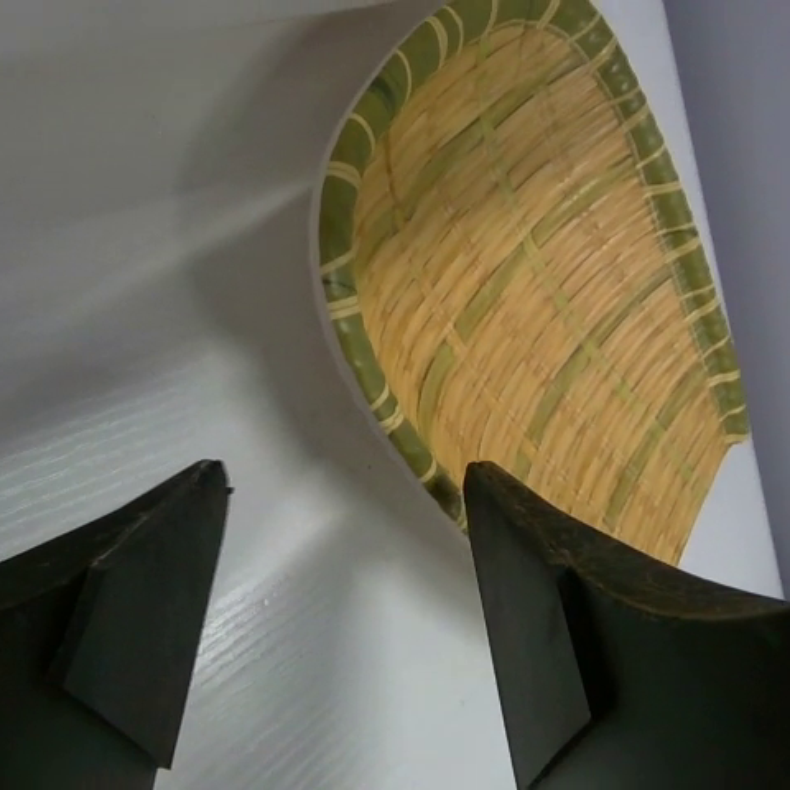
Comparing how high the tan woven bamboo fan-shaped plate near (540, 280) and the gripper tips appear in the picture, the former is higher.
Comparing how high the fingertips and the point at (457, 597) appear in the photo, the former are higher.
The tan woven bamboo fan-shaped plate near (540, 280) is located 10.6 centimeters from the end effector's fingertips.
